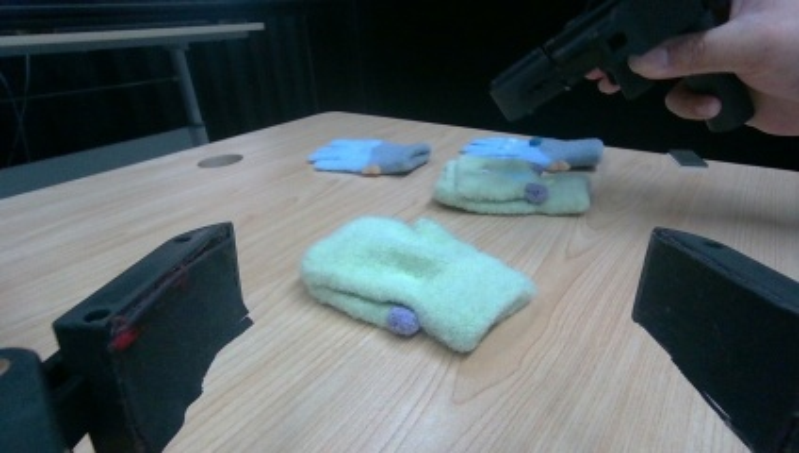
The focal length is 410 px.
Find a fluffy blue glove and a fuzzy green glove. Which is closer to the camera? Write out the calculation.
Fluffy blue glove: pixel (368, 155), depth ≈ 41.3 cm
Fuzzy green glove: pixel (392, 270), depth ≈ 20.9 cm
Comparison: 20.9 < 41.3
Closer: fuzzy green glove
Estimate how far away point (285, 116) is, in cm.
207.5
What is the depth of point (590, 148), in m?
0.37
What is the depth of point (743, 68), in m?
0.22
